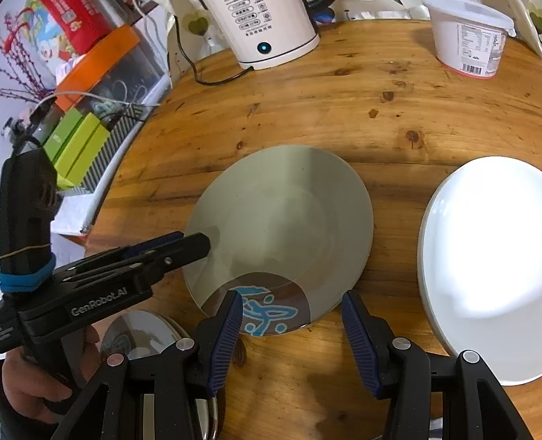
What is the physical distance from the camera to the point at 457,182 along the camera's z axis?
0.090 metres

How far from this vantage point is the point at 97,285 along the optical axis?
98 mm

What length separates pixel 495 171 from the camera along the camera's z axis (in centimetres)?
8.3

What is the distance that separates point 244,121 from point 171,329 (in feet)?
0.773

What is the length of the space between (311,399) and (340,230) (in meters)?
0.115

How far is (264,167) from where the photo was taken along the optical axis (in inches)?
8.11

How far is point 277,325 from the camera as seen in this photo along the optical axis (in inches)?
5.46

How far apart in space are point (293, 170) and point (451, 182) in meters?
0.123

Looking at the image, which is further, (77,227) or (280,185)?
(77,227)

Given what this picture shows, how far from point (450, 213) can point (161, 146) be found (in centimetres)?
36.9

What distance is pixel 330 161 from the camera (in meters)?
0.176

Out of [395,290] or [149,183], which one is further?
[149,183]

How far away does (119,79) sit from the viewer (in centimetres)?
46.0

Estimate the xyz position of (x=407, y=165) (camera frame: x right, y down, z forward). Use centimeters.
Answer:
(10.9, -4.5, 17.2)

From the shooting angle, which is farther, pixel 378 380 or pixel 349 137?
pixel 349 137

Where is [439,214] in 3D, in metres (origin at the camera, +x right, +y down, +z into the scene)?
(0.074, -0.003, 0.090)

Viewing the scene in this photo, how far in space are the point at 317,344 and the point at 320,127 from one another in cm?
19.2

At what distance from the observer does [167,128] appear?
0.362 m

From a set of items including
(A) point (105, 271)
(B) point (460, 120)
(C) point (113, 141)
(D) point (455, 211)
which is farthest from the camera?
(C) point (113, 141)

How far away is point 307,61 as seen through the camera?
0.990ft

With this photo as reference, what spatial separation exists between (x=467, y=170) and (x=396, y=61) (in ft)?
0.798

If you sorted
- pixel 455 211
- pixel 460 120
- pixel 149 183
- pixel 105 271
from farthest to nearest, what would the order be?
1. pixel 149 183
2. pixel 460 120
3. pixel 105 271
4. pixel 455 211

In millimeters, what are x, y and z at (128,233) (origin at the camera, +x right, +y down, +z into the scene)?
(-185, 15, 278)
